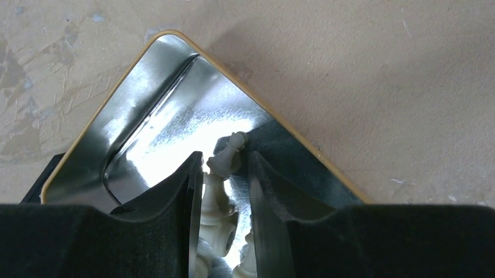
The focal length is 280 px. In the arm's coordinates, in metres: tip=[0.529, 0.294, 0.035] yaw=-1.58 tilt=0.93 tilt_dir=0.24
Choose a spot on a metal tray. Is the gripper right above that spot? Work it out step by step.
Metal tray: pixel (178, 103)
Going straight down, the gripper lands at: (225, 157)
Error right in the image ≈ -0.033 m
Error up in the image ≈ 0.031 m
Image right, in the arm's axes = (cos(yaw), sin(yaw)) = (cos(-1.58), sin(-1.58)) = (-0.009, -1.000)
Image up, in the arm's axes = (-sin(yaw), cos(yaw)) = (1.000, -0.009)
Move = error right × image right + error up × image up = -0.033 × (-0.009, -1.000) + 0.031 × (1.000, -0.009) = (0.031, 0.033) m
New position = tip + move = (0.529, 0.294) + (0.031, 0.033) = (0.560, 0.327) m
Distance to move = √(0.031² + 0.033²) = 0.045 m
Lined up (within 0.02 m)? 0.045 ≥ 0.02, so no
